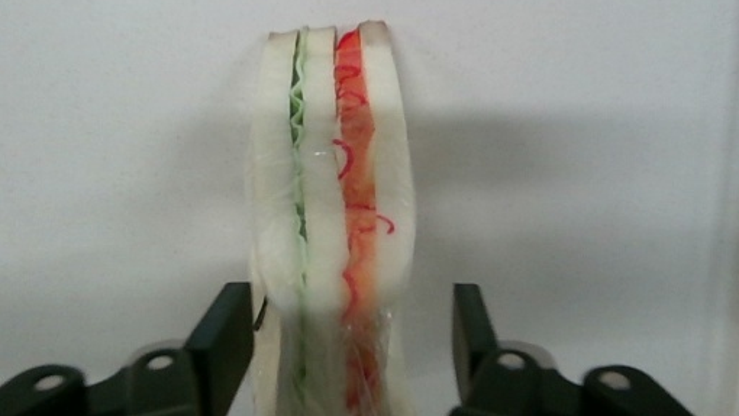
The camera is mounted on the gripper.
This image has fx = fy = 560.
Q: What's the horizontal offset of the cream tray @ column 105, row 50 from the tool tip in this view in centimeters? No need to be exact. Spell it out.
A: left by ten centimetres
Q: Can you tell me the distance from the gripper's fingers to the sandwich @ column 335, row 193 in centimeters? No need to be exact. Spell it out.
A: four centimetres
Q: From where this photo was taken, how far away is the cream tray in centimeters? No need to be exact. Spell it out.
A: twenty-one centimetres
